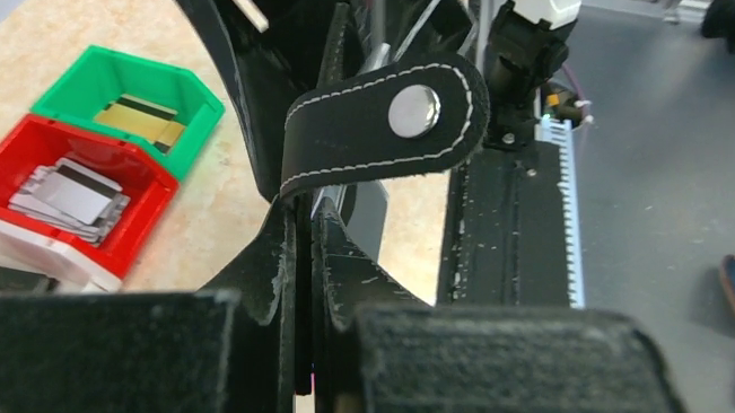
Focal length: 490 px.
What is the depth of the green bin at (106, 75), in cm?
57.5
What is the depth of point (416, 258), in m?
0.522
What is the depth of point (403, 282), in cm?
50.5
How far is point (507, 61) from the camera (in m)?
0.596
